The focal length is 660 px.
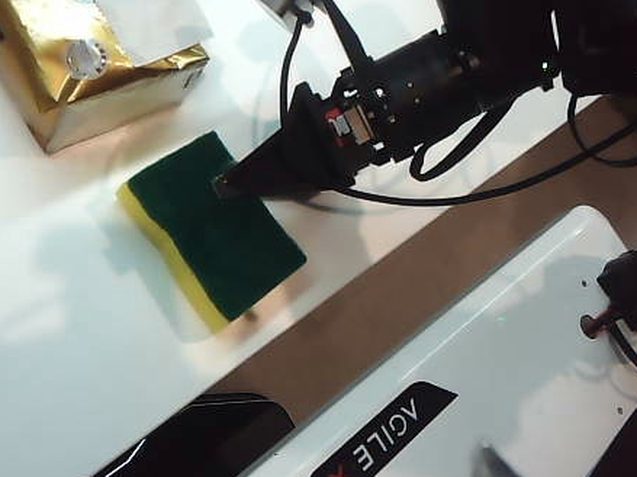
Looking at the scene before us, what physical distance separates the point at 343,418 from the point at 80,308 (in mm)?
180

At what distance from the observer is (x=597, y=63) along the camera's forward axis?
33.8cm

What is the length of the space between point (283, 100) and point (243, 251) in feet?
0.32

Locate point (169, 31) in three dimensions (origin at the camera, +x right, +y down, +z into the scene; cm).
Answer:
(-8.8, -12.2, 38.0)

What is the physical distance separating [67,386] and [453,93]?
263mm

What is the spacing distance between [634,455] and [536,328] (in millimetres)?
123

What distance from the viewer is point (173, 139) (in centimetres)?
42.3

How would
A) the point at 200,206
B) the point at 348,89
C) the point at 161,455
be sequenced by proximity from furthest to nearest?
the point at 161,455 → the point at 200,206 → the point at 348,89

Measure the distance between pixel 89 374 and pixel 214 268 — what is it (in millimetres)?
88

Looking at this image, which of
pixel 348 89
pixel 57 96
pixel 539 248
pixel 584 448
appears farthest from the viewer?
pixel 539 248

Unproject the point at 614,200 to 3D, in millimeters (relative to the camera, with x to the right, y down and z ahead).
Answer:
(835, -108, 1911)

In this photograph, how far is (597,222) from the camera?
61.8 cm

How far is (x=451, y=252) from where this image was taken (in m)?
1.55

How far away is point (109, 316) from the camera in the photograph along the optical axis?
370mm

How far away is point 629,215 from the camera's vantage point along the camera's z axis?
1.92 m

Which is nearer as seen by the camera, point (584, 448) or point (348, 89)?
point (348, 89)

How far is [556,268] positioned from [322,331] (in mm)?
783

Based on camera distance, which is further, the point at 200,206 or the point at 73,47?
the point at 200,206

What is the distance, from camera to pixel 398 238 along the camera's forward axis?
0.49 m

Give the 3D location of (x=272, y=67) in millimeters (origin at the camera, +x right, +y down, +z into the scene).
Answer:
(-34, -127, 482)

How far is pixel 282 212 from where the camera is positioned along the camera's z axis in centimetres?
44.8

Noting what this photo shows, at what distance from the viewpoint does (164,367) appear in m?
0.38
